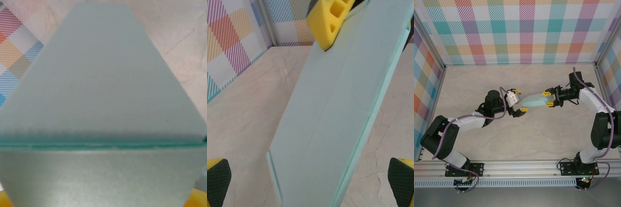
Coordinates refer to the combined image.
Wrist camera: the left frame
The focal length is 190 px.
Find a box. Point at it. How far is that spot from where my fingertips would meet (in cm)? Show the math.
Where the fingertips would meet: at (96, 184), depth ~ 9.3 cm
Box: at (100, 93), depth ~ 5.2 cm
Ahead = object depth - fingertip depth = 5.2 - 9.3 = -4.1 cm
Right of the fingertips ~ 0.1 cm
Down from the fingertips ~ -4.1 cm
Distance = sqrt(ahead**2 + right**2 + down**2) = sqrt((-4.1)**2 + 0.1**2 + (-4.1)**2) = 5.8 cm
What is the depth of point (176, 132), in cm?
4.4
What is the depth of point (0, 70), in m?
0.749
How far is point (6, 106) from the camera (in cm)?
4.9
